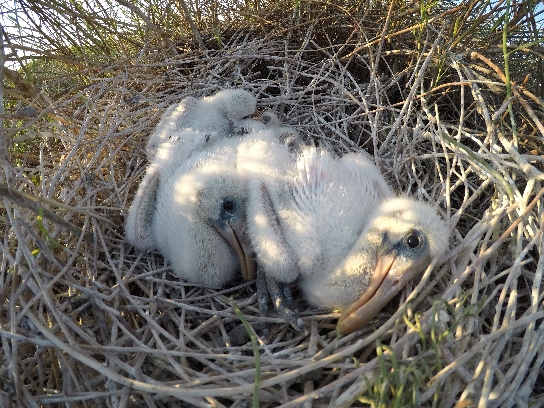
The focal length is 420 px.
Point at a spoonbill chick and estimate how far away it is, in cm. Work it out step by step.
Location: (304, 211)
Edge pixels: (265, 311), (326, 151)
Apparent span = sqrt((326 - 265)^2 + (311 - 151)^2) = 171 px
True span ≈ 11.8 cm
Depth = focal length * true span / apparent span = 420 * 11.8 / 171 = 29.0 cm
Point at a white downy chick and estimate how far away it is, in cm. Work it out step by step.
Location: (194, 211)
Edge pixels: (182, 132), (209, 285)
Apparent span = sqrt((209 - 182)^2 + (285 - 132)^2) = 155 px
True span ≈ 11.2 cm
Depth = focal length * true span / apparent span = 420 * 11.2 / 155 = 30.3 cm
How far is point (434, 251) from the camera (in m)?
0.26
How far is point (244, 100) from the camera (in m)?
0.37
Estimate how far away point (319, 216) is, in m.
0.28
